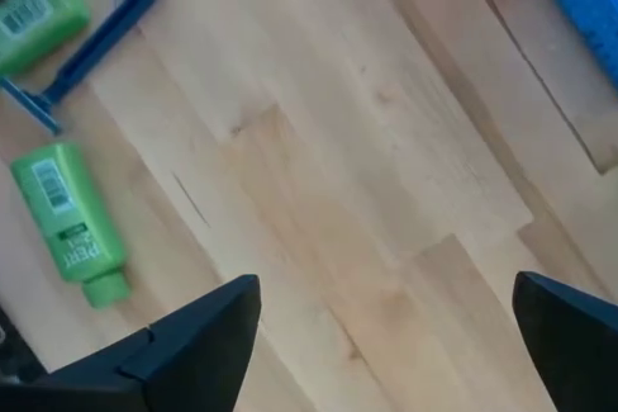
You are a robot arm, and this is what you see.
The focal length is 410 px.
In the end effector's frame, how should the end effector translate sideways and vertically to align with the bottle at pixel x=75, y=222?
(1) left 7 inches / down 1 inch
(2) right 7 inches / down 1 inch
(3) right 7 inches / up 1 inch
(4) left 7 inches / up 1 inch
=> 1
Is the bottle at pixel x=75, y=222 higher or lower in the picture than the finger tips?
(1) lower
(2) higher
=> 2
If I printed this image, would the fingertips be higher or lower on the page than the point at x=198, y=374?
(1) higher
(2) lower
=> 1
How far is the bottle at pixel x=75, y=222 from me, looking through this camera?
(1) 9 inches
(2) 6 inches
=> 1
